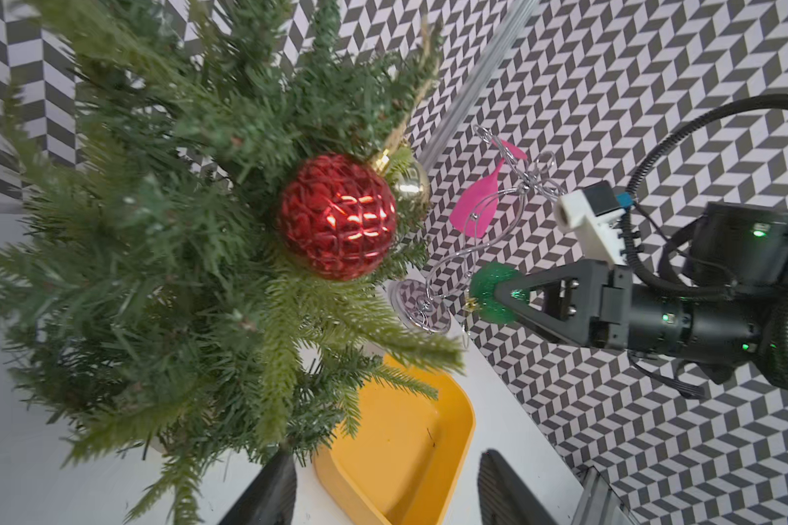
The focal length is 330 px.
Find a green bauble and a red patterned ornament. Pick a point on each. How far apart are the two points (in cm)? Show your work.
Green bauble: at (493, 272), depth ≈ 30.4 cm
Red patterned ornament: at (338, 205), depth ≈ 13.6 cm
Offset across the image ≈ 12.9 cm
Depth offset = 30.4 - 13.6 = 16.8 cm
Straight-line distance = √(offset across the image² + depth offset²) = √(12.9² + 16.8²) = 21.2 cm
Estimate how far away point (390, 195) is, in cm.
15.2
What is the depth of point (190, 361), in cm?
17.3
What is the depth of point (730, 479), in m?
0.537
